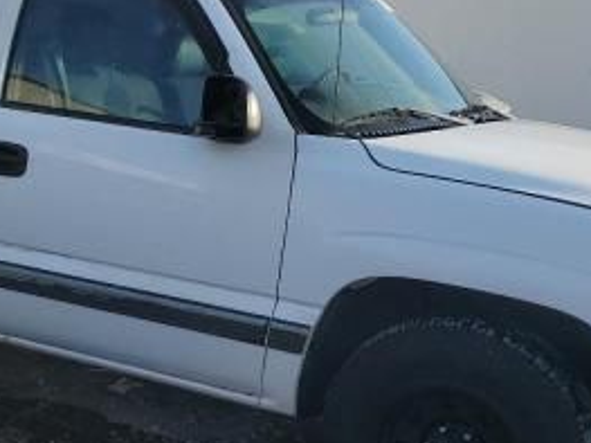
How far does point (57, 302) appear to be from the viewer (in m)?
4.01

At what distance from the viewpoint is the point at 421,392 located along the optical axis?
11.4 ft

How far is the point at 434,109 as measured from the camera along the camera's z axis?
4212mm

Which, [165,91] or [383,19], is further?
[383,19]

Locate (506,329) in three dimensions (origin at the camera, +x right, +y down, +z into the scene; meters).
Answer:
(0.62, 0.32, 3.43)

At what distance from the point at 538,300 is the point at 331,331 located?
0.70 m

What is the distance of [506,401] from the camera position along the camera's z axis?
334cm

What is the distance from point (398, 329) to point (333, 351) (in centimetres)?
29

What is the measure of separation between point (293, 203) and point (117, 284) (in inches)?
28.7

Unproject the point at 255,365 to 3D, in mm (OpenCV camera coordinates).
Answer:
(-134, 475, 3729)

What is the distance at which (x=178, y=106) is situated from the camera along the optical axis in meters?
3.81

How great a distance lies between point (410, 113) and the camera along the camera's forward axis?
13.2 ft

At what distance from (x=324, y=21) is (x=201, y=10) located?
0.58 m

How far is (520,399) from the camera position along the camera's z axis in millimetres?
3317

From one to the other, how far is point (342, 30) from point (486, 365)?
1.47 m

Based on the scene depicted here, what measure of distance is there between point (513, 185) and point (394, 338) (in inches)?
22.8

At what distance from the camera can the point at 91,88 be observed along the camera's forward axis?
396 cm

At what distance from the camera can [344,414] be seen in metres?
3.59

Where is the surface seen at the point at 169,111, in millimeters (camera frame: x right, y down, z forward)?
(-425, -370, 3817)

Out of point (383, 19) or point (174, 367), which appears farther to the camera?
point (383, 19)
